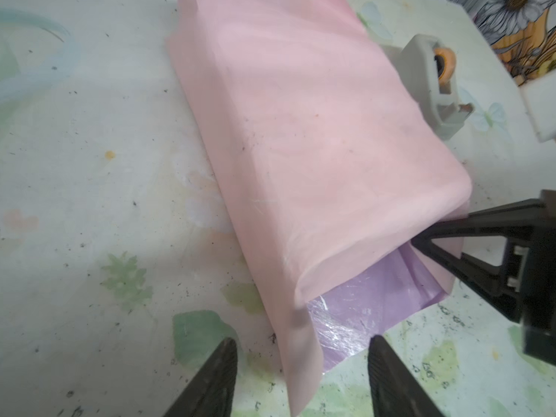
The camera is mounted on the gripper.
<question>tool tip to the paper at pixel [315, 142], distance please
(in m) Tell me briefly.</question>
<answer>The fingertips are 0.098 m from the paper.</answer>
<question>Project the fingertip-to-tape dispenser vector onto the approach axis: how long is it in m? Tell me briefly.</question>
<answer>It's 0.269 m.</answer>
<question>to reach the tape dispenser do the jaws go right?</question>
<answer>Yes</answer>
<question>Say whether I should move up or down, in my camera's view, to point at the tape dispenser. Tell me briefly.</question>
<answer>The answer is up.</answer>
